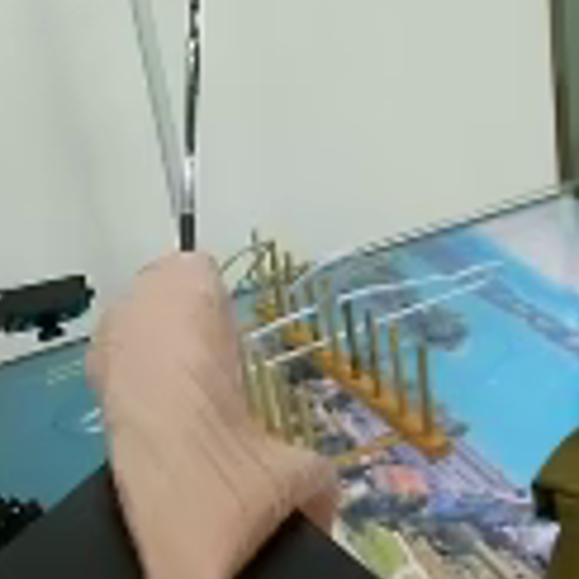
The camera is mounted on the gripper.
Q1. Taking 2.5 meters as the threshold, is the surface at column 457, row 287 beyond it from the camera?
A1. No

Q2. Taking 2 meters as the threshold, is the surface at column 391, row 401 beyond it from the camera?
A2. No

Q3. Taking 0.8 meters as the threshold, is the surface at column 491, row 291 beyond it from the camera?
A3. Yes

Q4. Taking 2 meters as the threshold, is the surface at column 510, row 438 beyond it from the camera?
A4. No

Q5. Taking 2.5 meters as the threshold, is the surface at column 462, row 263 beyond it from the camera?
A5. No

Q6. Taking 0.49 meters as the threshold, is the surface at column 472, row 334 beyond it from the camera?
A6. Yes

